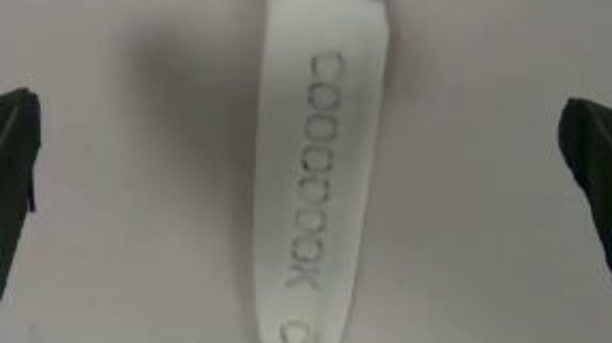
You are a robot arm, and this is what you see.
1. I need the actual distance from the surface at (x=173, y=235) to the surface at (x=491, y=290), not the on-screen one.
9.1cm
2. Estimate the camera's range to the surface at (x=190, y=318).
19.8cm
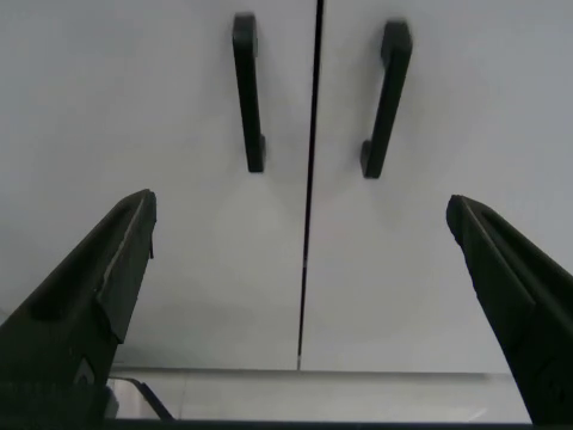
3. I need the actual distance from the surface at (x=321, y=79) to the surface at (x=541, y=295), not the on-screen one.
18.7cm
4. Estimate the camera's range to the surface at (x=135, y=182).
30.8cm
